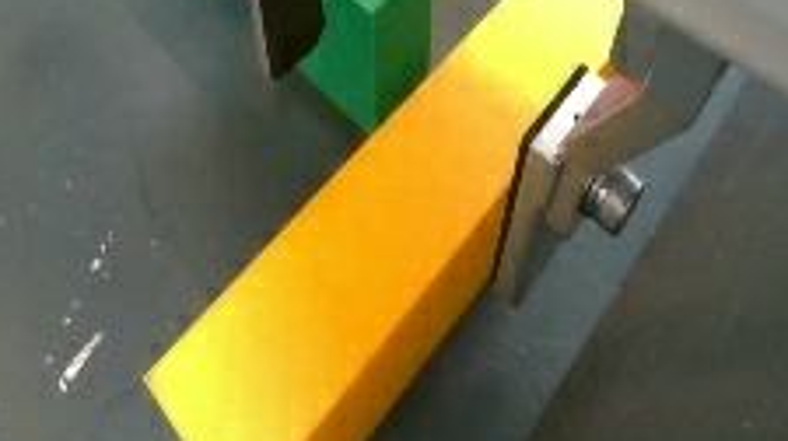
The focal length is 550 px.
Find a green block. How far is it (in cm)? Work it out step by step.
Position in the image: (372, 50)
Edges: (326, 7), (427, 18)
Apparent size = √((427 − 326)² + (18 − 7)²) = 102 px
Real size ≈ 3.5 cm
Depth = focal length × real size ÷ apparent size = 550 × 3.5 ÷ 102 = 18.9 cm
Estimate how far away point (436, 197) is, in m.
0.149
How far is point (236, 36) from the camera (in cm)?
23.6
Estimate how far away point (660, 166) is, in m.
0.194
